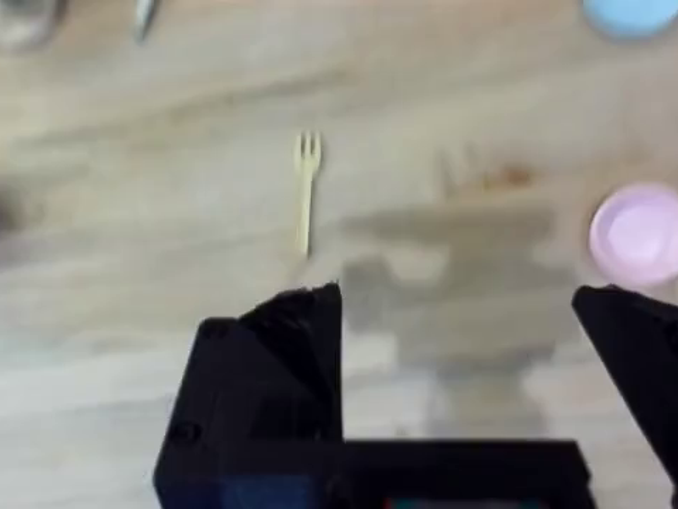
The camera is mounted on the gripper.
camera range to the point at (447,304): 0.446 m
distance between the point at (7,412) and the point at (654,38): 0.689 m
3D dist the point at (290,177) to the point at (447,304): 0.181 m
the point at (67,41) z distance from camera: 0.515 m
camera-to-point at (115,118) distance: 0.503 m
the point at (654,38) observed depth: 0.425 m
